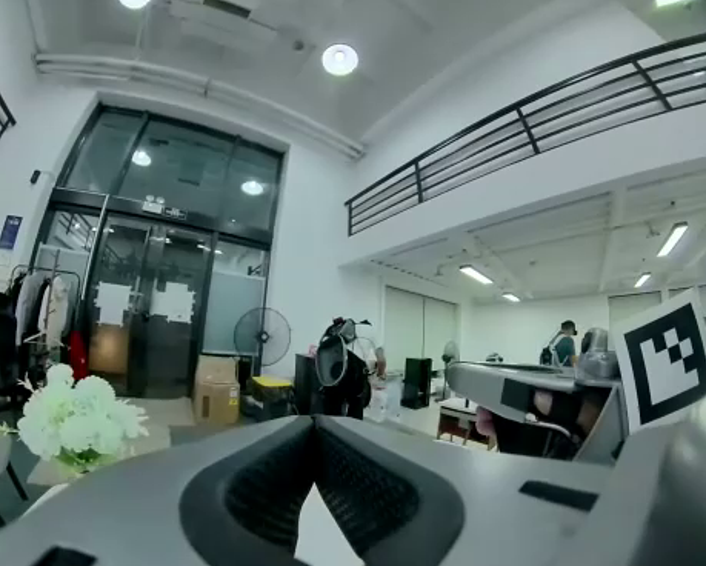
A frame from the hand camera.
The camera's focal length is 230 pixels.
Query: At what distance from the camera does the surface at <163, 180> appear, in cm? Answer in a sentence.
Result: The surface at <163, 180> is at a depth of 311.8 cm.
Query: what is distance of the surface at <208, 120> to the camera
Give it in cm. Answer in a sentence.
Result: Measured from the camera, the surface at <208, 120> is 352.4 cm away.
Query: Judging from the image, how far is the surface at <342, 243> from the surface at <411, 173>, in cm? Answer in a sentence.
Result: The Euclidean distance from the surface at <342, 243> to the surface at <411, 173> measures 192.4 cm.
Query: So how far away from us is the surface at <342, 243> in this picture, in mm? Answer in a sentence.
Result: The surface at <342, 243> appears at a camera distance of 4900 mm.
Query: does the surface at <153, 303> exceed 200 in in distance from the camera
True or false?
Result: False.
